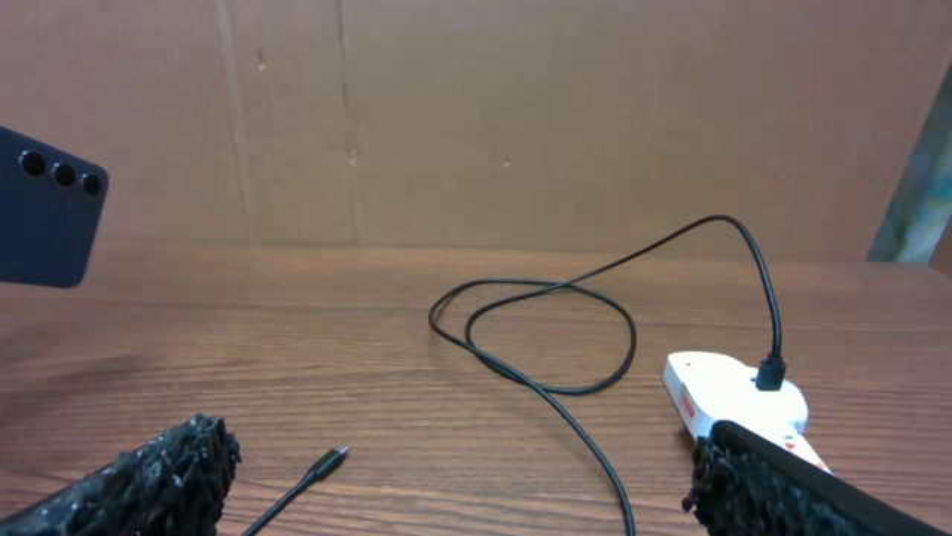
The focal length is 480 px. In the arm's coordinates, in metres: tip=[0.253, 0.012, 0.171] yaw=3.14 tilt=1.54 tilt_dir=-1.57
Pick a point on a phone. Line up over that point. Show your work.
Phone: at (54, 186)
Going straight down, the gripper lands: below the picture
Error right in the picture ≈ -0.228 m
Error up in the picture ≈ 0.182 m
Picture right, in the arm's axes = (cos(yaw), sin(yaw)) = (cos(3.14), sin(3.14)) = (-1.000, 0.002)
Picture up, in the arm's axes = (-sin(yaw), cos(yaw)) = (-0.002, -1.000)
Move = error right · picture right + error up · picture up = -0.228 · (-1.000, 0.002) + 0.182 · (-0.002, -1.000) = (0.228, -0.182) m
Target = tip + move = (0.253, 0.012) + (0.228, -0.182) = (0.481, -0.170) m
Length of the move = √(0.228² + (-0.182)²) = 0.292 m
Lined up before moving (within 0.02 m)? 0.292 ≥ 0.02, so no
